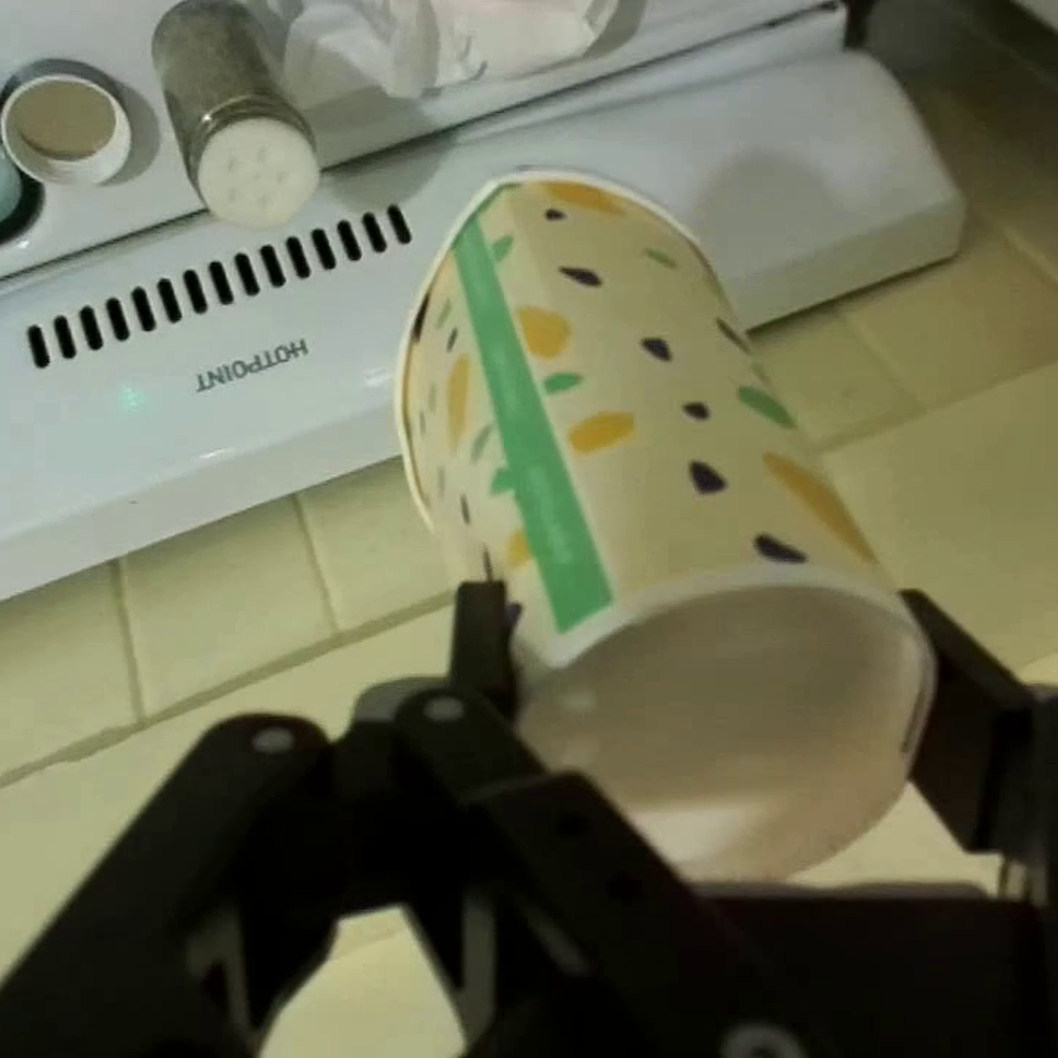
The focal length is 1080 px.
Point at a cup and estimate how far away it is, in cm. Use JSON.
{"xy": [620, 490], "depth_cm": 14.3}
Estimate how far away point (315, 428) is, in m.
0.420
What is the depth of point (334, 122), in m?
0.440
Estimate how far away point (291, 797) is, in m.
0.108
